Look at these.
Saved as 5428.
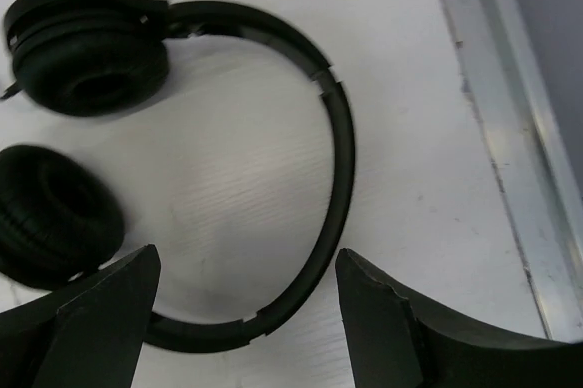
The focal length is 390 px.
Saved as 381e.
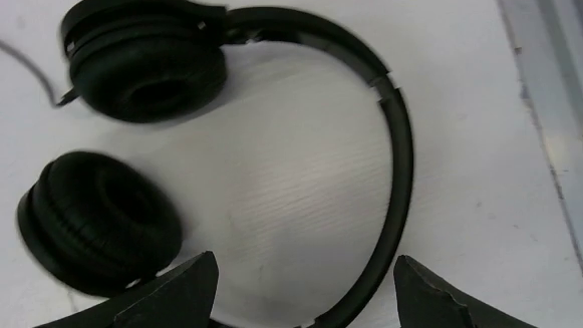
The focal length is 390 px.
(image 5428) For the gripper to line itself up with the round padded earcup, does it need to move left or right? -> Left.
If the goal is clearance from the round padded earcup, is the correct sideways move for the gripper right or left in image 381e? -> Right.
